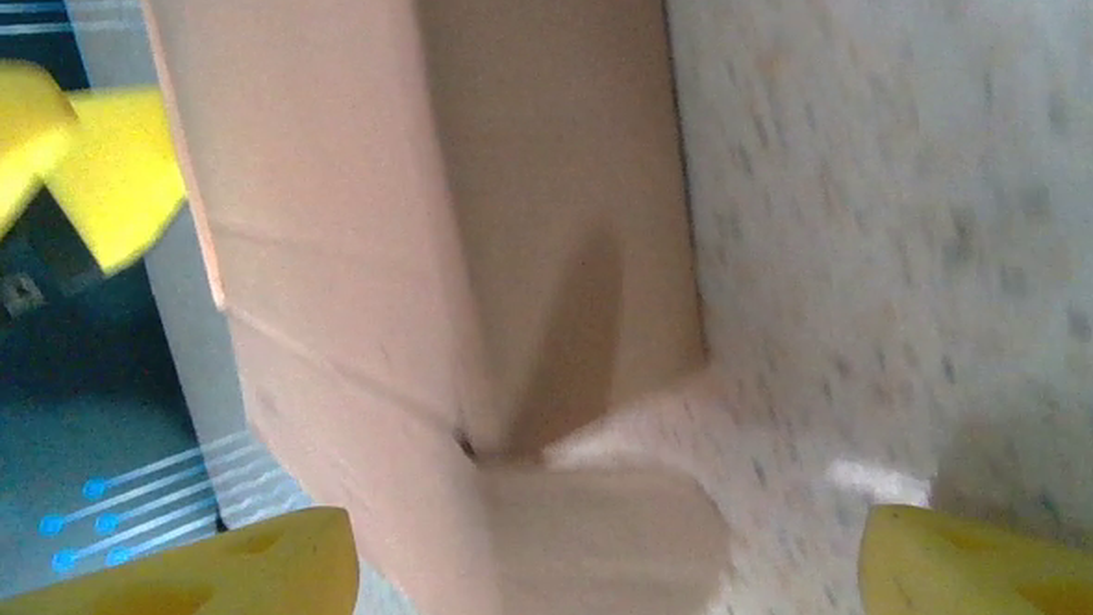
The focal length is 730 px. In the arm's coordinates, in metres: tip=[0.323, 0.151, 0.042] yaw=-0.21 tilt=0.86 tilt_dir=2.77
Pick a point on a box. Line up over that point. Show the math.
Box: at (427, 136)
Where the gripper would land: (649, 515)
Offset right in the picture ≈ -0.023 m
Offset up in the picture ≈ 0.049 m
Picture right, in the arm's axes = (cos(yaw), sin(yaw)) = (cos(-0.21), sin(-0.21)) = (0.978, -0.208)
Picture up, in the arm's axes = (-sin(yaw), cos(yaw)) = (0.208, 0.978)
Move = offset right × picture right + offset up × picture up = -0.023 × (0.978, -0.208) + 0.049 × (0.208, 0.978) = (-0.012, 0.053) m
Goal = tip + move = (0.323, 0.151) + (-0.012, 0.053) = (0.311, 0.204) m
Length of the move = √((-0.012)² + 0.053²) = 0.054 m
Lined up to begin with (within 0.02 m)? 0.054 ≥ 0.02, so no
